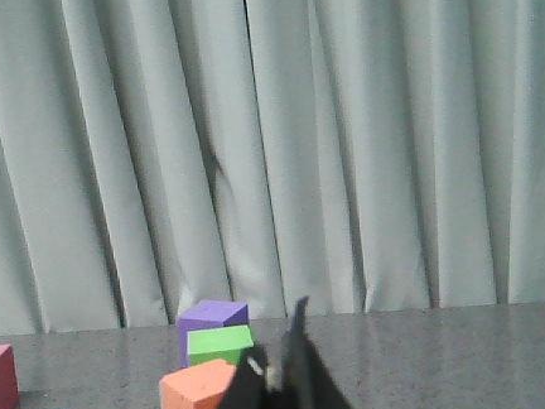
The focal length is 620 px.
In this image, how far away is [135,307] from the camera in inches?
32.75

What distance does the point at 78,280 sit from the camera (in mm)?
824

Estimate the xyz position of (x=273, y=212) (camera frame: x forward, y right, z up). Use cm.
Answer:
(81.5, 0.1, -1.1)

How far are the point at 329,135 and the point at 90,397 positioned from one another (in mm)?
418

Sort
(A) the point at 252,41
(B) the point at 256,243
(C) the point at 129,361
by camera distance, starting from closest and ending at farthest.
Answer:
(C) the point at 129,361, (A) the point at 252,41, (B) the point at 256,243

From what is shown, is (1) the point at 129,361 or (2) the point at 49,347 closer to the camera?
(1) the point at 129,361

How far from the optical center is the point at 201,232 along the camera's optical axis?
81.7 centimetres

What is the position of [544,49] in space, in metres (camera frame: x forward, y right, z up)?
(0.769, 0.330, 0.187)

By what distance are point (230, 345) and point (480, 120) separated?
44.1 centimetres

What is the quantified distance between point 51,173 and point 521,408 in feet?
1.974

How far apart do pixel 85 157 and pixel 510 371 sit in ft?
1.864

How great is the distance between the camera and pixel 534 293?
825 millimetres

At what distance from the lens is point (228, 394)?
0.303 ft

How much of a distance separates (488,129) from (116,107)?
1.558ft

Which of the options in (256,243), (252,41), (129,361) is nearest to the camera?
(129,361)

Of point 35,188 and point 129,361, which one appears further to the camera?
point 35,188

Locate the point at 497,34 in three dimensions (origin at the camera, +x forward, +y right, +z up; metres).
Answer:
(0.777, 0.276, 0.208)

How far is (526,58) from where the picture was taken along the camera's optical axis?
76.2 centimetres

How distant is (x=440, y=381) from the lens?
1.987ft

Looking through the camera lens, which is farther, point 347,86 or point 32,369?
point 347,86

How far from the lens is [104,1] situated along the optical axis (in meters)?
0.787

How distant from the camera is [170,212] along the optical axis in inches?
32.15

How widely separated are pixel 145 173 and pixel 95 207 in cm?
8.1
